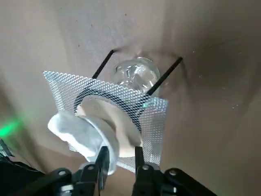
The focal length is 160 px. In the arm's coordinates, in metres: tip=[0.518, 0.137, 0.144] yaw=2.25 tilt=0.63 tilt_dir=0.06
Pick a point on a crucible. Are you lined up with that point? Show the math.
Crucible: pixel (78, 131)
Where the gripper would land if lowered vertically: (126, 146)
Gap right in the picture ≈ -0.042 m
Gap up in the picture ≈ 0.025 m
Picture right, in the arm's axes = (cos(yaw), sin(yaw)) = (cos(2.25), sin(2.25)) = (-0.628, 0.778)
Picture up, in the arm's axes = (-sin(yaw), cos(yaw)) = (-0.778, -0.628)
Move = gap right × picture right + gap up × picture up = -0.042 × (-0.628, 0.778) + 0.025 × (-0.778, -0.628) = (0.007, -0.048) m
Target = tip + move = (0.518, 0.137) + (0.007, -0.048) = (0.525, 0.089) m
Length of the move = √(0.007² + (-0.048)²) = 0.049 m
Lined up (within 0.02 m)? 0.049 ≥ 0.02, so no
